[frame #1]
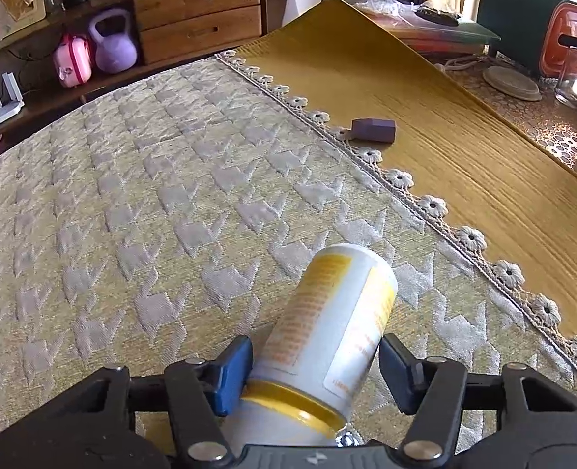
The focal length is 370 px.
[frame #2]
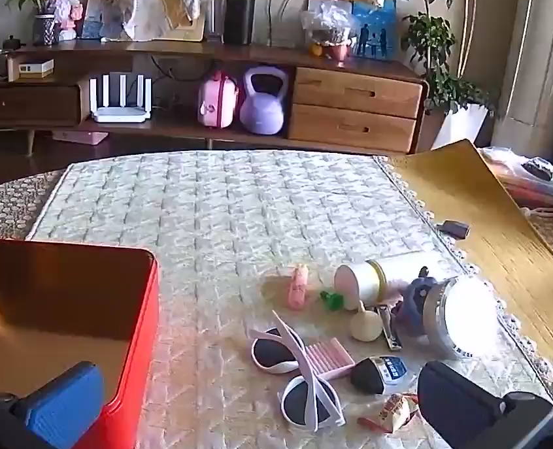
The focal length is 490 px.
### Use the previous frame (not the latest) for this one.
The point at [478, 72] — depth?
41.3 cm

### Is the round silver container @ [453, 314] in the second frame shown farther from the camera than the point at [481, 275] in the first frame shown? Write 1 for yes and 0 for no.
1

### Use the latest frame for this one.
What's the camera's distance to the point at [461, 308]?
40.4 cm

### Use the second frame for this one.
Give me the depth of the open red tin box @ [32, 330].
38.2 cm

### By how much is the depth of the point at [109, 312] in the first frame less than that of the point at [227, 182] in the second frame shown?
50.5 cm

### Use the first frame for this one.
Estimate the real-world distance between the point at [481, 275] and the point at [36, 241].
31.4 cm

